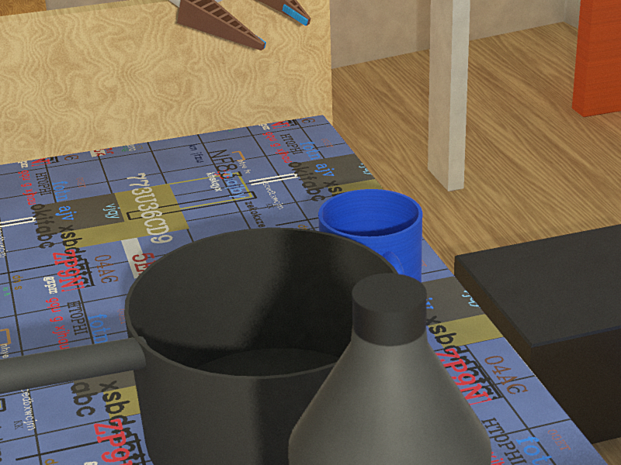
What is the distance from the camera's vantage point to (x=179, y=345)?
3.077 ft

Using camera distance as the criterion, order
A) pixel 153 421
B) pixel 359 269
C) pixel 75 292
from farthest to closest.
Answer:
pixel 75 292
pixel 359 269
pixel 153 421

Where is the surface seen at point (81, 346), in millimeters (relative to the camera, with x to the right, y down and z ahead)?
(-151, 76, 785)

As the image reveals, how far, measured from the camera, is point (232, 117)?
1374 mm

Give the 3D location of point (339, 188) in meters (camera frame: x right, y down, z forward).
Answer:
(0.030, -0.046, 1.238)

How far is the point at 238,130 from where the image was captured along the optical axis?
1.376 meters

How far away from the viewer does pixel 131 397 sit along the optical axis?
3.068 feet

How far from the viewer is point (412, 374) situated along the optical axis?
1.566ft

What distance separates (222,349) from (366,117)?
2.531 m

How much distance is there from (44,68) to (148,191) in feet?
0.591

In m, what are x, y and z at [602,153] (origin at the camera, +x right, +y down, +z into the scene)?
(0.787, -0.214, 3.194)

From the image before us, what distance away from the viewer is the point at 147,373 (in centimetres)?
80.6

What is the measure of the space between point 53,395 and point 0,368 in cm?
19.6

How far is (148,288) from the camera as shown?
886 millimetres

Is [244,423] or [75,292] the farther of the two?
[75,292]

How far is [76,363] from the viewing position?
77.4 cm

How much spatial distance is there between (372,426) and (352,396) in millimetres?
15

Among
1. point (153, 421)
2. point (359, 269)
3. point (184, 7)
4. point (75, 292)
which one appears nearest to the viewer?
point (153, 421)

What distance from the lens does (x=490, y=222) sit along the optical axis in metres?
2.881

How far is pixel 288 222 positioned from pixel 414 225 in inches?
9.43

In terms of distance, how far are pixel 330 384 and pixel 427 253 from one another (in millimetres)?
630

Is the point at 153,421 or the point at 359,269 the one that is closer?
the point at 153,421
